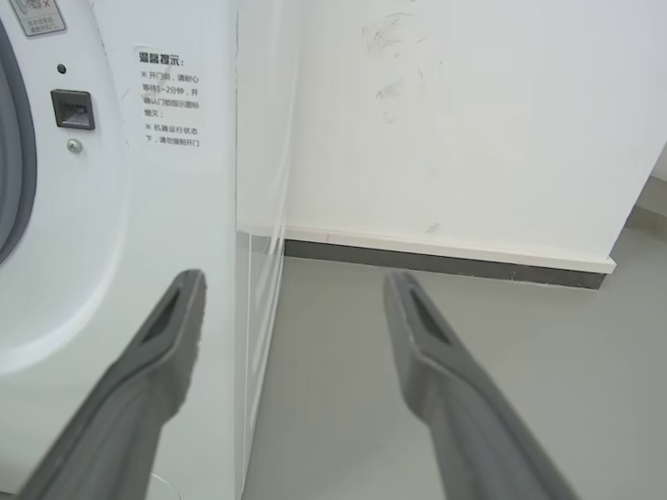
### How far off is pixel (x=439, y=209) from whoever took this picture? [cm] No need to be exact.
92 cm.

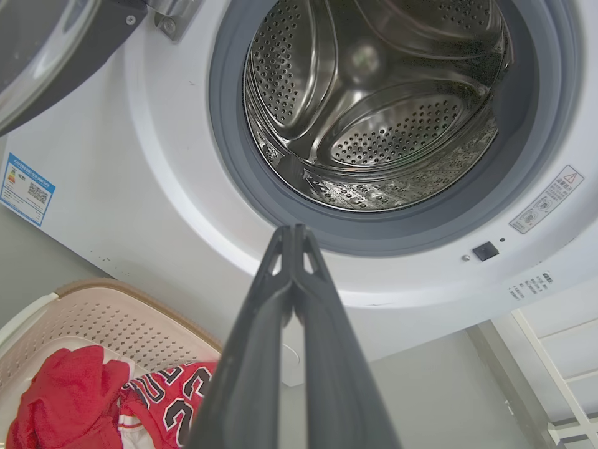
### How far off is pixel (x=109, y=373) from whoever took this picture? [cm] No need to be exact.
40 cm.

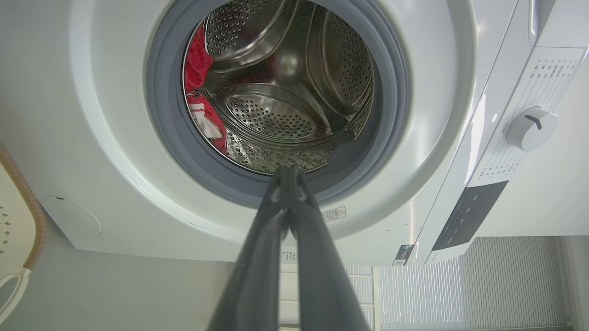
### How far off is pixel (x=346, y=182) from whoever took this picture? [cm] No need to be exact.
36 cm.

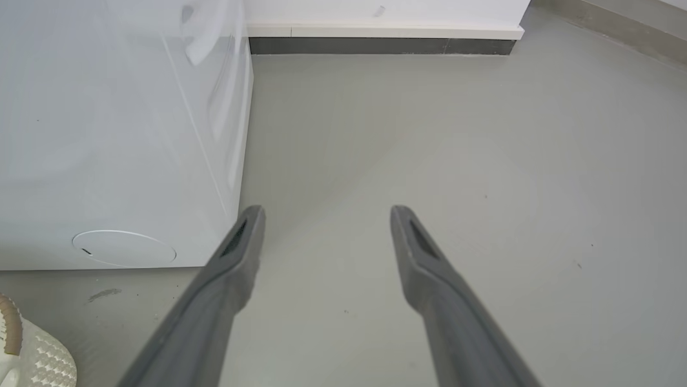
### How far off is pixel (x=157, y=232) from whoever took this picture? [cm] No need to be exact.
34 cm.

